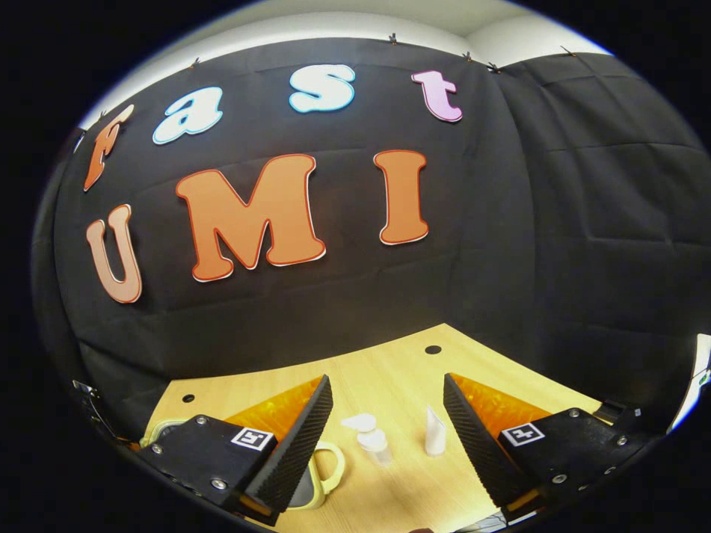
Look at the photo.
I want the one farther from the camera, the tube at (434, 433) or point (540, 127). point (540, 127)
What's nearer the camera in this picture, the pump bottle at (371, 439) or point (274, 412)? point (274, 412)
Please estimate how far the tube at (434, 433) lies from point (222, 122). about 35.9 inches
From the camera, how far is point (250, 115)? about 18.9 inches
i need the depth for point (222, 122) about 18.2 inches
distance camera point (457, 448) about 12.1 inches
